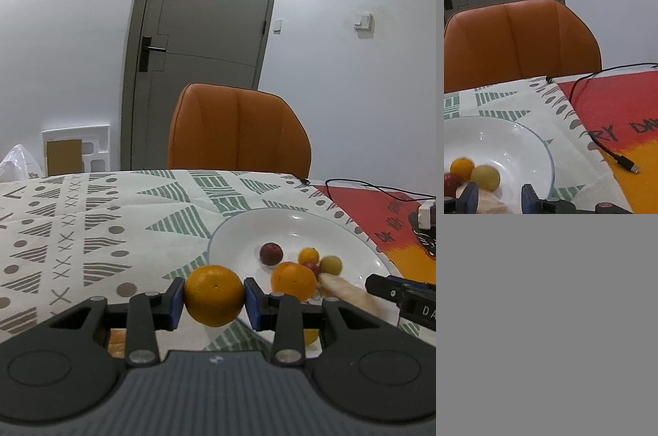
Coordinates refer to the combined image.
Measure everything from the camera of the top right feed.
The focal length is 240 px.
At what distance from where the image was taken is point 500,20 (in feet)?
2.34

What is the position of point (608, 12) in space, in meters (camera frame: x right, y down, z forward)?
(0.310, -0.484, 1.178)

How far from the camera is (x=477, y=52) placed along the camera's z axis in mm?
667

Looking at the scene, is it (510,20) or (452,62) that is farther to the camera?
(510,20)

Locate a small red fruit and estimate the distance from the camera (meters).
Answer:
(447, 184), 0.193 meters

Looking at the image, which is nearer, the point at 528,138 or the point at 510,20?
the point at 528,138

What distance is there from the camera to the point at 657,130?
31.3cm

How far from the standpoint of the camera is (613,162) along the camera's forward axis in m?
0.26

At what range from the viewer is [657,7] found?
0.82m

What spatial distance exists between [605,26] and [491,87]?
962 mm

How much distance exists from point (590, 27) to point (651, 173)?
1.29 m

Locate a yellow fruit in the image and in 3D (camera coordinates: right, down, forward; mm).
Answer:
(486, 177), at (-57, 63, 207)

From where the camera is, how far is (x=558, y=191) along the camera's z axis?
21.5 centimetres

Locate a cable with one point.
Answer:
(619, 158)

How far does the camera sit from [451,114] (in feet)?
1.19

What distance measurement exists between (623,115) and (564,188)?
178mm

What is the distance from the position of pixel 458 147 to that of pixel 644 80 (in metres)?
0.38

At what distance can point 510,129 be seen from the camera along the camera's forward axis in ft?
0.83

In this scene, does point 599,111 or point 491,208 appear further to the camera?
point 599,111

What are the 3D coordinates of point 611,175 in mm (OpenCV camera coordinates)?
(55, 59, 209)
